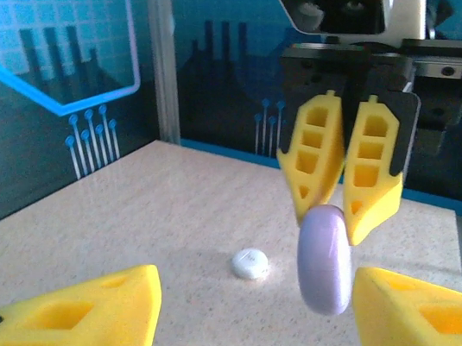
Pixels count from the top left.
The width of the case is two centimetres.
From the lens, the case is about thirteen centimetres away.
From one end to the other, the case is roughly five centimetres.
